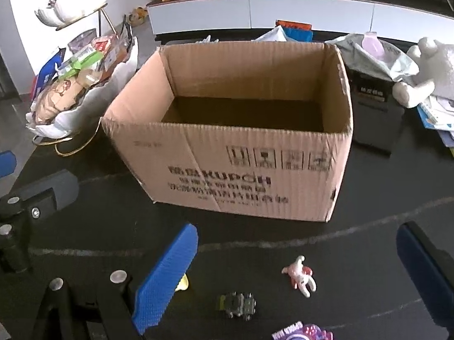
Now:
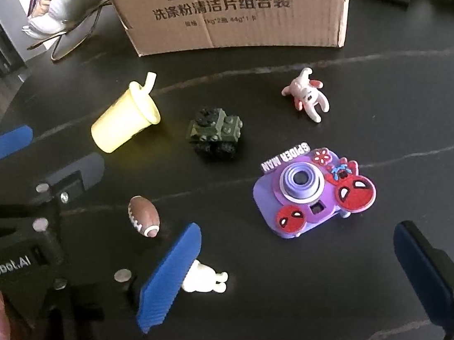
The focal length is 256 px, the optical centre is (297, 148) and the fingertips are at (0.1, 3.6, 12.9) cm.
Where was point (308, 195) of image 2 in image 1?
out of view
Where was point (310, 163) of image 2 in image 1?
[303, 335]
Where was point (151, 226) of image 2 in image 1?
out of view
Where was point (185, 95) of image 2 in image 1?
[203, 260]
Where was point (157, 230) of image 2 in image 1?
out of view
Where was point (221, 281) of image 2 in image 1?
out of view
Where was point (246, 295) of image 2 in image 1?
out of view
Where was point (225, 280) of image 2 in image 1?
out of view
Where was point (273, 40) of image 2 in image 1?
[272, 215]
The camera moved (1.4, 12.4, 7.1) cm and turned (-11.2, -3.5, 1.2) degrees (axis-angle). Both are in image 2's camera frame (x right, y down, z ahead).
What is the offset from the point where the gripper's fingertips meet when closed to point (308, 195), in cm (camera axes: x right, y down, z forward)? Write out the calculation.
In image 1: out of view, so can't triangulate
Depth ≈ 13.5 cm
Right of the camera = (x - centre x) * depth / focal length = (308 - 297) * 13.5 / 256 = 0.6 cm
Down from the camera = (y - centre y) * depth / focal length = (195 - 148) * 13.5 / 256 = 2.5 cm
Offset = (right, down, depth) - fingertips = (0.6, 2.5, 13.5) - (0.1, 3.6, 12.9) = (0.5, -1.1, 0.6) cm
If I closed now, would that point be between the fingertips? maybe
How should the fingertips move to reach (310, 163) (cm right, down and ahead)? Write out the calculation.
In image 1: (303, 335)
Lens distortion: too large to triangulate
Depth ≈ 13.9 cm
Right of the camera = (x - centre x) * depth / focal length = (310 - 297) * 13.9 / 256 = 0.7 cm
Down from the camera = (y - centre y) * depth / focal length = (163 - 148) * 13.9 / 256 = 0.8 cm
Offset = (right, down, depth) - fingertips = (0.7, 0.8, 13.9) - (0.1, 3.6, 12.9) = (0.6, -2.8, 1.0) cm
If I closed now, would that point be between the fingertips? no
